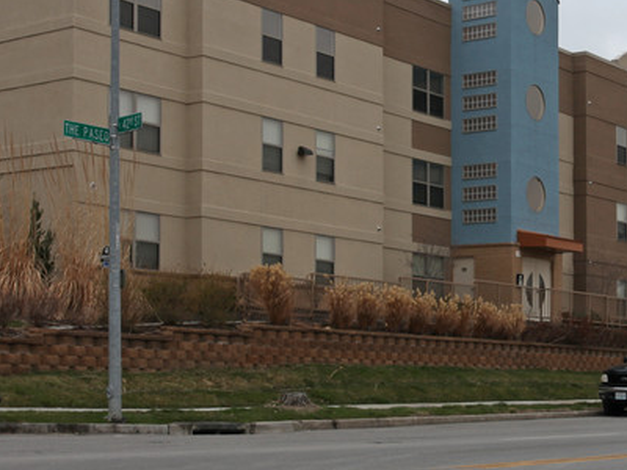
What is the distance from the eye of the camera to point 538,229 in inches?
1720

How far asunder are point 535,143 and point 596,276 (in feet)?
22.6

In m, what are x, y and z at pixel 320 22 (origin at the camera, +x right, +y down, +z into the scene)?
(0.21, -6.17, 39.01)

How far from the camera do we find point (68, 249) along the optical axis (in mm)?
27833

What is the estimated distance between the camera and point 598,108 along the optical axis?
4865 centimetres

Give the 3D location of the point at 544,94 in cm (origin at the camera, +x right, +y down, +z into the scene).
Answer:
(774, -471, 4436)

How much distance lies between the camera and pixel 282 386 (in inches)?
1087

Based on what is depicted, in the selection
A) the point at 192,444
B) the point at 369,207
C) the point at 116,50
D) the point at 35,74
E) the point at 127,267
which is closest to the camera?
the point at 192,444

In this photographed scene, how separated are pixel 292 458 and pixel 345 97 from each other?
81.6 feet

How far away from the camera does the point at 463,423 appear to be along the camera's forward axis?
1002 inches

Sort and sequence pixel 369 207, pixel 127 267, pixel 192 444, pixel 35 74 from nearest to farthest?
1. pixel 192 444
2. pixel 127 267
3. pixel 35 74
4. pixel 369 207

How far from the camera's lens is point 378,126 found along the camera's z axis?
40650 mm

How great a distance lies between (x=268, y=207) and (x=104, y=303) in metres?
10.4

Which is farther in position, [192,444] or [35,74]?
[35,74]

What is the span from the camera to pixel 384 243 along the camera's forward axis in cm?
4146

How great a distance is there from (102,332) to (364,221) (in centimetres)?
1477

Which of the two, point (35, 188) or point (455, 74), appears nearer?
point (35, 188)

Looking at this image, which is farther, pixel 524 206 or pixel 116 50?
pixel 524 206

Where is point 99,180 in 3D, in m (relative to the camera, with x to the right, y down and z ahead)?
(-4.81, -1.27, 31.69)

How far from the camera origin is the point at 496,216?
141 ft

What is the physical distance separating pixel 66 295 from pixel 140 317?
1.87 meters

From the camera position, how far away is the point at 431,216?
1708 inches

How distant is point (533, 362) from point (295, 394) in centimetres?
1419
